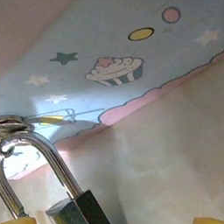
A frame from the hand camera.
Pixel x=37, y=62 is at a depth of 8.5 cm.
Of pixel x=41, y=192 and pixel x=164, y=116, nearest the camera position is pixel x=164, y=116.
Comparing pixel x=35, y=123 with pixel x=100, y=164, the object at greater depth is pixel x=100, y=164.
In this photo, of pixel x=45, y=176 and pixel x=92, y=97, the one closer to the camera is pixel x=92, y=97.
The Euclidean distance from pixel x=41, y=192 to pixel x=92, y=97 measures 8.8 cm.
